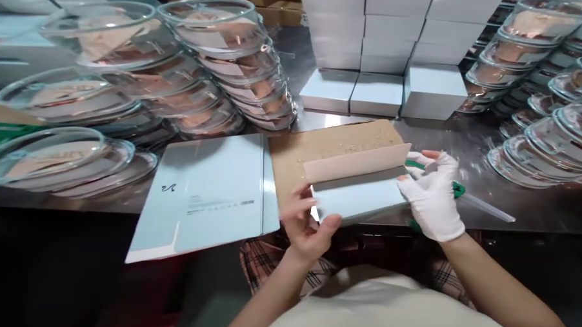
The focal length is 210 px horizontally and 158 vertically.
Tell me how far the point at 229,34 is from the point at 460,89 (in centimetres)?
48.7

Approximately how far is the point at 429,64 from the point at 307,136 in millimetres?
418

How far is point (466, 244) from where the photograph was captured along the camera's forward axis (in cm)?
21.0

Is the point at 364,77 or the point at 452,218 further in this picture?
the point at 364,77

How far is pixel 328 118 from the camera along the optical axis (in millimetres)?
2893

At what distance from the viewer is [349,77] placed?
564 millimetres

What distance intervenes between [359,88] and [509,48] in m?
0.358

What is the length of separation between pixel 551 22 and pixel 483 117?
0.314 m

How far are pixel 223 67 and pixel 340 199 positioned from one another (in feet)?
1.207

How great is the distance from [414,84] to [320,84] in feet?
0.871

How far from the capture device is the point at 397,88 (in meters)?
0.492

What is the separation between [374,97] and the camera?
49.5 cm

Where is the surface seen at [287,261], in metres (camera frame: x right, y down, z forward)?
(0.000, 0.179, 0.324)

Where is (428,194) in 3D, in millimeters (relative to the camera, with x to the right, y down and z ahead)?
(163, 52, 218)

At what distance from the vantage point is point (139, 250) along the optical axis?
45.0 cm

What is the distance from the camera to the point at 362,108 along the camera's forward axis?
527 mm

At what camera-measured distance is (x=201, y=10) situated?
351 mm

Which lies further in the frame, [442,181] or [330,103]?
[330,103]

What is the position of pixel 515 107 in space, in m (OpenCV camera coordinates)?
(0.588, -0.194, 0.381)

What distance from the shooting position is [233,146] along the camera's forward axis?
0.541 metres

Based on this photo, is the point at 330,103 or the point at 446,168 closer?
the point at 446,168

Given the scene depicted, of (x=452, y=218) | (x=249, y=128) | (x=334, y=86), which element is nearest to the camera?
(x=452, y=218)

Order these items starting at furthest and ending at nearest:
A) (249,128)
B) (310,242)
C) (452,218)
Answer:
(249,128) → (310,242) → (452,218)
